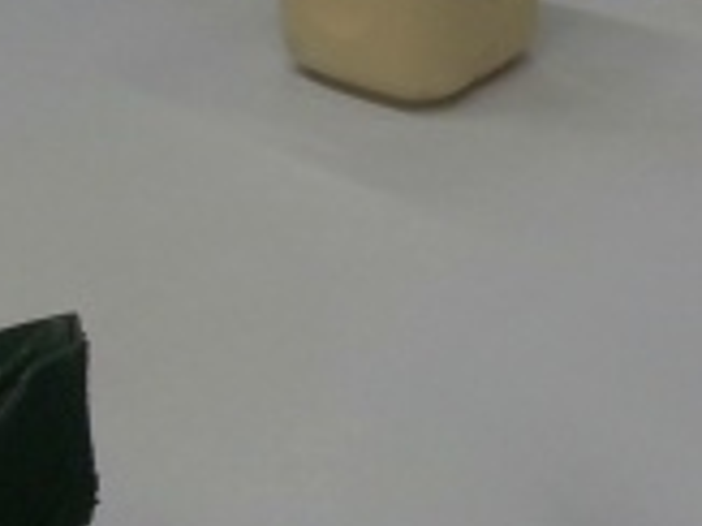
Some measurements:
Distance from camera to point (x=510, y=157): does it exceed 0.7 m?

No.

Farther one, point (x=338, y=334) or point (x=62, y=28)?

point (x=62, y=28)

dist point (x=338, y=334) to point (x=428, y=84)? Use m. Just the number.

0.127

How far back from the lens is point (x=273, y=325)? Use m. Just the number.

0.249

Compute the depth of point (x=462, y=510) in camera coordinates. Use m. Just the number.

0.194

Which of these two is further from the camera: point (x=428, y=84), point (x=544, y=217)?

point (x=428, y=84)

Please determine how far apart point (x=62, y=28) and point (x=510, y=157) are. Use m. Just the number.

0.222

how far apart point (x=462, y=510) and point (x=544, y=217)
Use m. Just the number.

0.118

